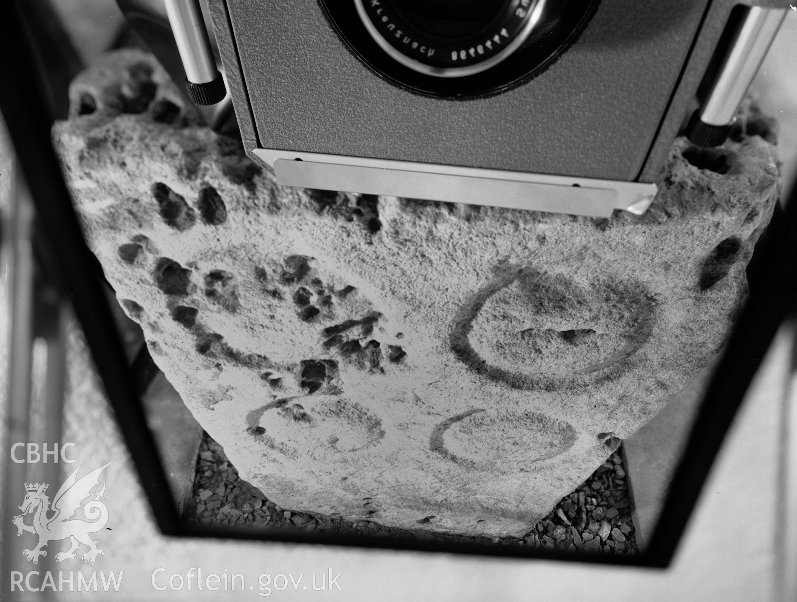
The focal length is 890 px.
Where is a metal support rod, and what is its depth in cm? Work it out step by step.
Position in the image: (734, 75)
Opposite edges: (699, 145), (769, 10)
Apparent size = sqrt((769 - 699)^2 + (145 - 10)^2) = 152 px
Real size ≈ 4.3 cm
Depth = focal length * real size / apparent size = 890 * 4.3 / 152 = 25.2 cm
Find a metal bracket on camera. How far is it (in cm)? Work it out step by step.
Position in the image: (459, 183)
Opposite edges: (252, 151), (650, 202)
Apparent size = sqrt((650 - 252)^2 + (202 - 151)^2) = 401 px
Real size ≈ 12.6 cm
Depth = focal length * real size / apparent size = 890 * 12.6 / 401 = 28.0 cm
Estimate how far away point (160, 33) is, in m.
0.30
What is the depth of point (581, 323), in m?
0.33
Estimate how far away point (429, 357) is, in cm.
35.1
